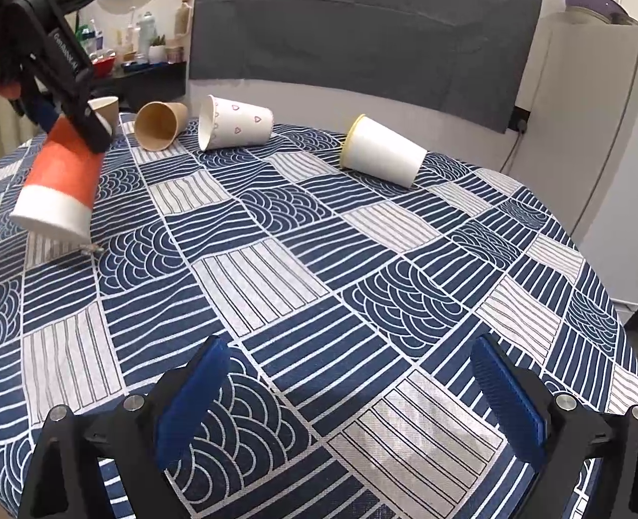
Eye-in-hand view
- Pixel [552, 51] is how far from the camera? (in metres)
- Roughly 0.613 metres.
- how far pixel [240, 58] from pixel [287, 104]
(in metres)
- It comes to 0.243 metres.
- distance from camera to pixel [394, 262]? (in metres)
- 0.244 metres.
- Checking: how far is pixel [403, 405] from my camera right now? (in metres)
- Pixel [403, 405] sits about 0.150 metres away.
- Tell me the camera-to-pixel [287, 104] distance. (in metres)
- 0.945 metres from the camera.
